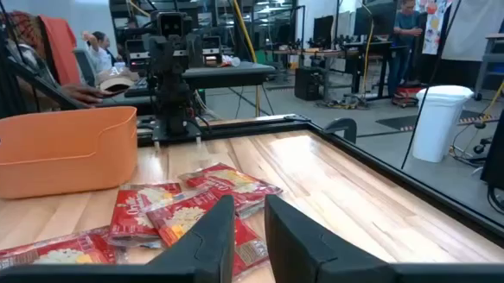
The gripper's remaining advance to be level with the popcorn bag seen at 134,232 is 0.209 m.
In the wrist camera view, aligning the jaws with the popcorn bag seen at 134,232 takes a move of 0.129 m to the left and 0.164 m down.
